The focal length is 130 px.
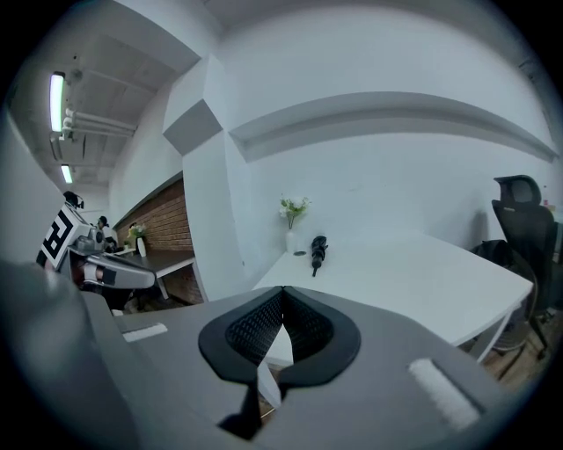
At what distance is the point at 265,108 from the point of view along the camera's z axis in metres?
0.534

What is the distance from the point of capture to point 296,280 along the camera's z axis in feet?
1.350

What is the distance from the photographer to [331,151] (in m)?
0.615

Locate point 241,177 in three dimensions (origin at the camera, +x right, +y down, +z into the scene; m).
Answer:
(-0.236, -0.263, 0.723)

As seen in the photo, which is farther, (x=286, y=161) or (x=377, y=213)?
(x=286, y=161)

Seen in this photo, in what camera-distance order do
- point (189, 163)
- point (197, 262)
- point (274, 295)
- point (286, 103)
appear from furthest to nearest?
point (197, 262), point (189, 163), point (286, 103), point (274, 295)

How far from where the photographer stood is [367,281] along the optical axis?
32.5 cm

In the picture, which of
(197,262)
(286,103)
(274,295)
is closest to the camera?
(274,295)

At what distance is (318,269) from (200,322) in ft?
1.532

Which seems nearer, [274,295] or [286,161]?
[274,295]

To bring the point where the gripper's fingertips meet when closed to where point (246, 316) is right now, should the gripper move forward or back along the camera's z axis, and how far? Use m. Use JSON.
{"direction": "back", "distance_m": 0.047}

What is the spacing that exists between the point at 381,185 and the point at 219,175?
2.702 ft

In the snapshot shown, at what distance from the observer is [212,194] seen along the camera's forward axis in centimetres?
66.5

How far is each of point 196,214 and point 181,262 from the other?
0.463m

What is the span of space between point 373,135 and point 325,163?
0.990 feet

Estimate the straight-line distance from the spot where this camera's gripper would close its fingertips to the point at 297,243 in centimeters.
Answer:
60.6

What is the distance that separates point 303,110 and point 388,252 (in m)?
0.761

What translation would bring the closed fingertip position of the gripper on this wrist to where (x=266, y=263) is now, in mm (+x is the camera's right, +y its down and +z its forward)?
(-97, 204, 714)

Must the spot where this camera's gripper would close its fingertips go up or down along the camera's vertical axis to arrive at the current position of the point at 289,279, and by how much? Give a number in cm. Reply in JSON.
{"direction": "down", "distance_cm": 13.8}

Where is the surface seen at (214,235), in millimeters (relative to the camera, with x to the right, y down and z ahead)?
(-383, 74, 696)

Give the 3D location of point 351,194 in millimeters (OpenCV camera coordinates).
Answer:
(344, -141, 612)

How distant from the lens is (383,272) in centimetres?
34.5

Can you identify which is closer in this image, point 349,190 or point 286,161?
point 349,190

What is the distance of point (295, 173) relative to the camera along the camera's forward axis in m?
0.691

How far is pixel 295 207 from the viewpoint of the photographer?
0.577 meters

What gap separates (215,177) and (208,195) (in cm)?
10.9

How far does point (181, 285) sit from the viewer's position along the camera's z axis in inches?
49.94
